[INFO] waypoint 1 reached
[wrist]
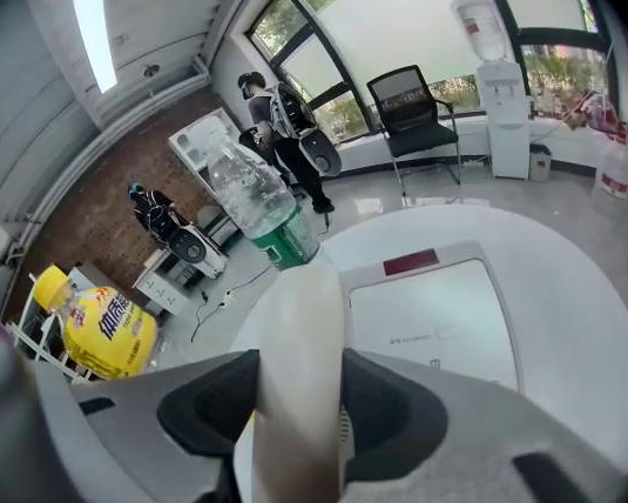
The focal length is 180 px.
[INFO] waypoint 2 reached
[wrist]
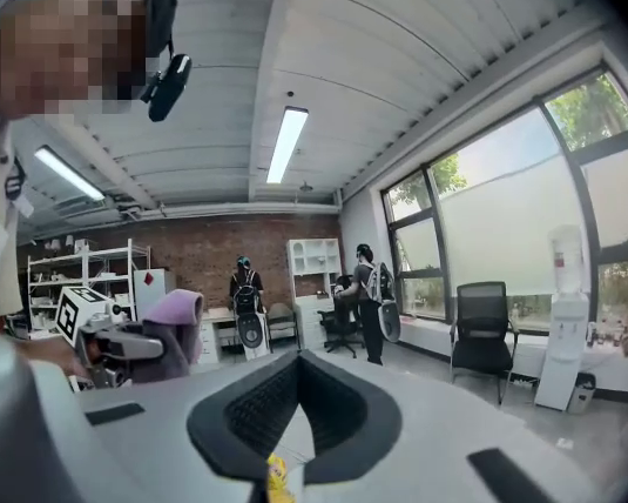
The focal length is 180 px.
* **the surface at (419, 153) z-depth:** 6.7 ft
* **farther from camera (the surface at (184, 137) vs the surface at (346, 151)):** the surface at (346, 151)
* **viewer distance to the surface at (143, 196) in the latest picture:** 7.4 ft
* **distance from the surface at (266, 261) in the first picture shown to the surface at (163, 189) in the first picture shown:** 7.2 ft
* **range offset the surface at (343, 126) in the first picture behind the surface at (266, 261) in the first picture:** 1.3 ft
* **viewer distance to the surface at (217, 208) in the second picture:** 9.1 ft
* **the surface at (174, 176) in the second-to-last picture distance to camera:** 7.4 ft
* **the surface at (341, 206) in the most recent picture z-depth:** 12.3 ft
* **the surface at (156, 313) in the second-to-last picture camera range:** 7.3 ft
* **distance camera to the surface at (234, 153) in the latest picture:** 6.9 ft
